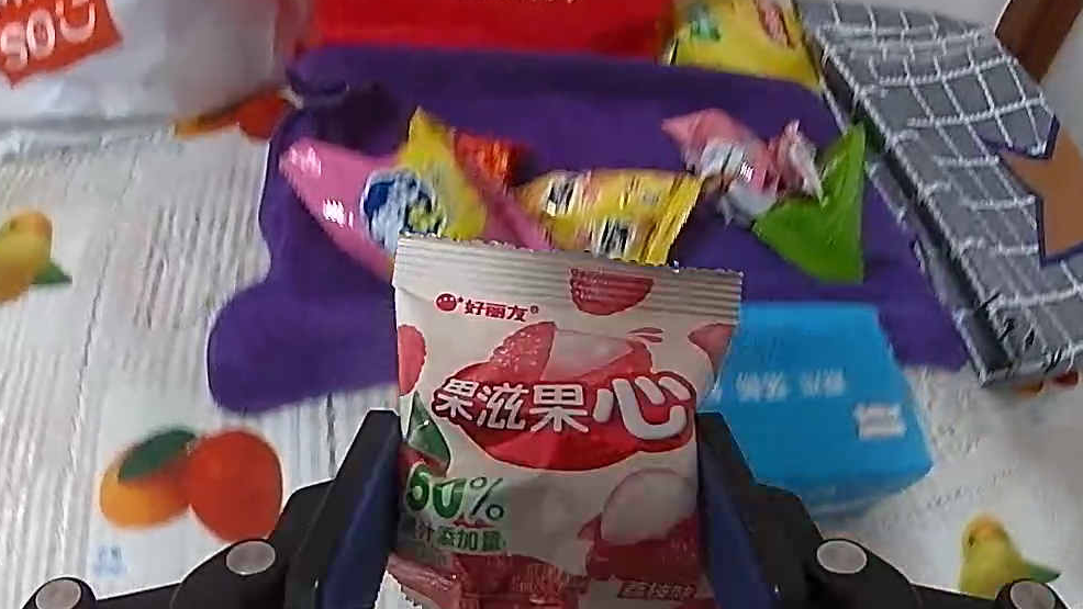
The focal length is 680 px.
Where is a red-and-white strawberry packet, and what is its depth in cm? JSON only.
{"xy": [553, 378], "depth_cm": 11.2}
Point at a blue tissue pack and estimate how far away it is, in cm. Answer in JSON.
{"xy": [815, 403], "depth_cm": 24.5}
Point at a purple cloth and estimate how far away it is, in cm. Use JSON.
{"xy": [314, 328], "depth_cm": 26.3}
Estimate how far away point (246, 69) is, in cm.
38.0
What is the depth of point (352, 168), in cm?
27.5
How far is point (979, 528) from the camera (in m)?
0.277
